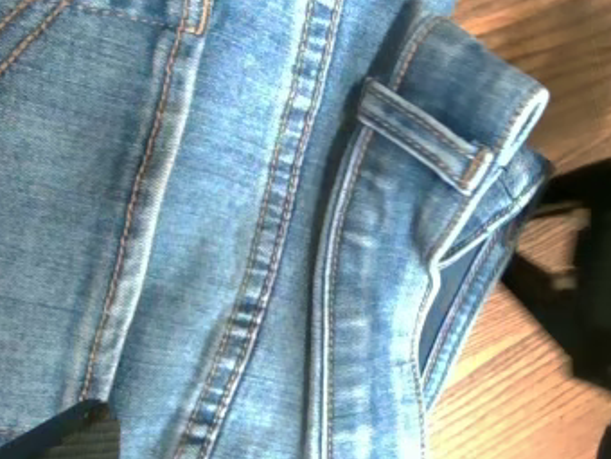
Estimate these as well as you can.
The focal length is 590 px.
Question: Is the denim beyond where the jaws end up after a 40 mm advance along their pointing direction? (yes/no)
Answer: yes

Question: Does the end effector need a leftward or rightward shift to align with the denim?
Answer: left

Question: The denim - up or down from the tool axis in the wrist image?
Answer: up

